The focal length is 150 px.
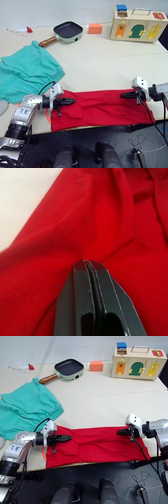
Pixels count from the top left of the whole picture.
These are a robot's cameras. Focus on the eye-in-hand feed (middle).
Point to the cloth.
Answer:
[108, 218]

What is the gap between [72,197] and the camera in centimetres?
13.3

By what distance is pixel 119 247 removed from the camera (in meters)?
0.109

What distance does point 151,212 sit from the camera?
141 millimetres

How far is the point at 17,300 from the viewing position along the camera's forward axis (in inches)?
2.84

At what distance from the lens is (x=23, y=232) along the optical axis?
0.345 ft

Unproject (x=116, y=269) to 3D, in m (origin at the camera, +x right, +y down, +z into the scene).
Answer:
(0.021, 0.011, 0.100)

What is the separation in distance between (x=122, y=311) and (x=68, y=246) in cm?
5.4

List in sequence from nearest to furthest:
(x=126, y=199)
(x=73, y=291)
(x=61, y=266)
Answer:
(x=73, y=291) → (x=61, y=266) → (x=126, y=199)

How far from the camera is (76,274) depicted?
0.071m

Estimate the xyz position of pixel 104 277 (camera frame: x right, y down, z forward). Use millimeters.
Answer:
(9, 12, 71)

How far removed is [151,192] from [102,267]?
4.98 inches

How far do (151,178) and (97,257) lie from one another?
0.135 meters

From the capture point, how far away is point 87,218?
0.378 ft

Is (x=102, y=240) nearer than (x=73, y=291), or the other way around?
(x=73, y=291)

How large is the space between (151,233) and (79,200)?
0.063m

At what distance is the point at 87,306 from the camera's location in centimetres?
5.8

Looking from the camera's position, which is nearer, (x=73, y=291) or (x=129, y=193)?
(x=73, y=291)
